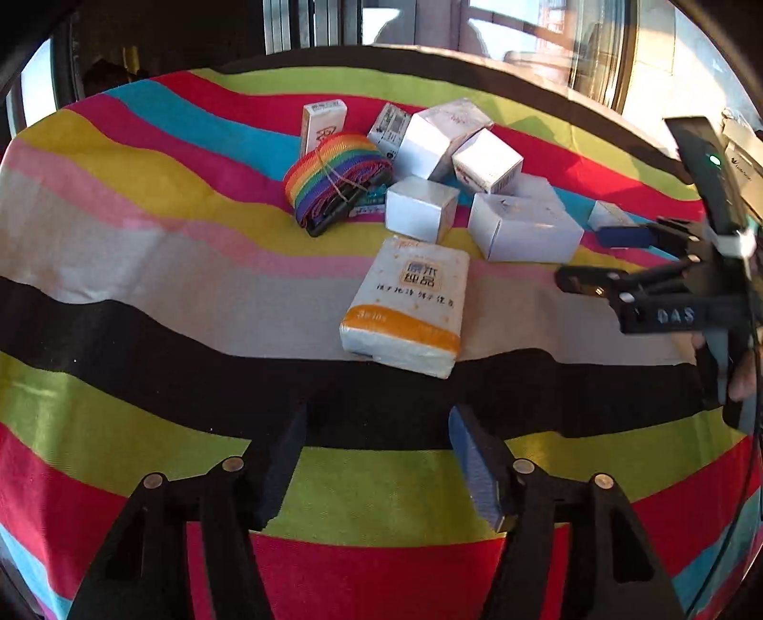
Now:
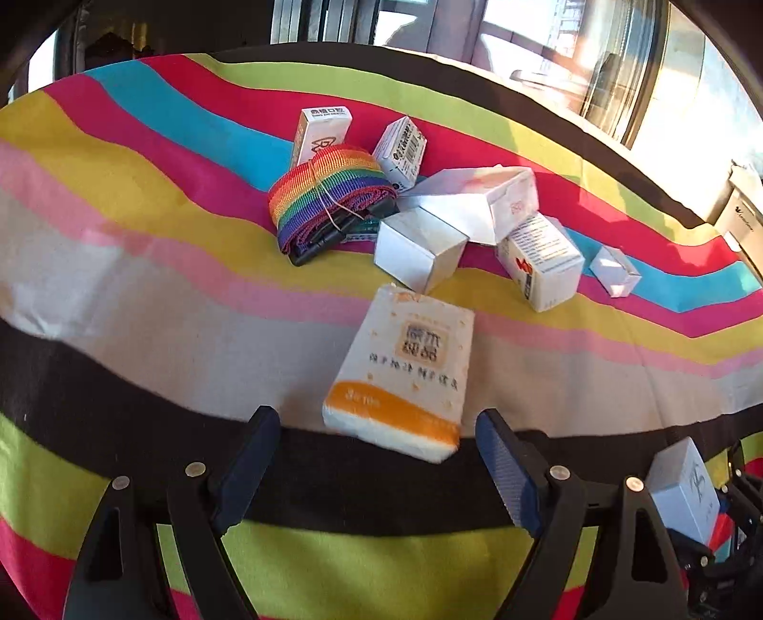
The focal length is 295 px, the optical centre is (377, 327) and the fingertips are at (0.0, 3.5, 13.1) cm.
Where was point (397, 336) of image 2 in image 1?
[400, 271]
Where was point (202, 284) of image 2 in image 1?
[232, 255]
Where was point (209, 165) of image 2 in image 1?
[228, 162]
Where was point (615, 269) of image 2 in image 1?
[610, 221]
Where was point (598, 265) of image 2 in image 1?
[593, 218]
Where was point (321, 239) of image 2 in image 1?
[332, 210]
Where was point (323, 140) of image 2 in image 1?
[325, 129]
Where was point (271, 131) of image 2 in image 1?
[279, 129]
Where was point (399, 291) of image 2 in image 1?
[401, 240]
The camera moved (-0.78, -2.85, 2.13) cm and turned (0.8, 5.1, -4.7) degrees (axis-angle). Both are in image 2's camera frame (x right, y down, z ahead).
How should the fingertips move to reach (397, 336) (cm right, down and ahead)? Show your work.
In image 1: (400, 271)
Lens distortion: small
Corrected for the turn = (400, 271) rotated by (-0.8, -5.1, 4.7) degrees = (378, 276)
Disparity in y = 276 - 336 = -60 px
Pixels from centre = 276 - 327 = -51 px
Depth = (focal length * move down - pixels from centre * move ahead) / disparity = (295 * (-2.85) - (-51) * 2.13) / (-60) = (-840.75 - (-108.63)) / (-60) = -732.12 / (-60) = 12.2 cm
Right of the camera = (x - centre x) * depth / focal length = (397 - 377) * 12.2 / 295 = 0.8 cm
Down from the camera = (y - centre y) * depth / focal length = (336 - 327) * 12.2 / 295 = 0.4 cm
From the fingertips = (right, down, depth) - fingertips = (0.8, 0.4, 12.2) - (0.0, 3.5, 13.1) = (0.8, -3.1, -0.9) cm
Between the fingers? no
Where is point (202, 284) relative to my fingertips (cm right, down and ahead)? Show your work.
In image 1: (232, 255)
Lens distortion: too large to triangulate
Estimated depth ~ 13.7 cm
Right of the camera ~ -9.4 cm
Down from the camera ~ -2.3 cm
From the fingertips = (right, down, depth) - fingertips = (-9.4, -2.3, 13.7) - (0.0, 3.5, 13.1) = (-9.4, -5.8, 0.6) cm
Between the fingers? no
